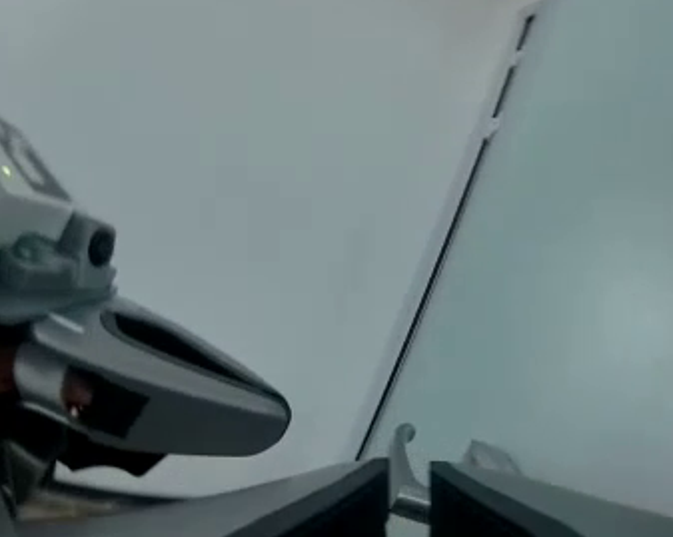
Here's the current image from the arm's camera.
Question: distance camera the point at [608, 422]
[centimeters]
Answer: About 32.5 centimeters.

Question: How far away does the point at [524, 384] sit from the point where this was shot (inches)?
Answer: About 19.4 inches.

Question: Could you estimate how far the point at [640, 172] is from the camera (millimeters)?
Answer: Estimated at 408 millimeters.

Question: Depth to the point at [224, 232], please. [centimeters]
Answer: 84.5 centimeters from the camera.

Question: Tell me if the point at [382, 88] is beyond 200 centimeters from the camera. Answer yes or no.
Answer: no

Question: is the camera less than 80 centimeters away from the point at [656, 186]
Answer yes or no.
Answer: yes

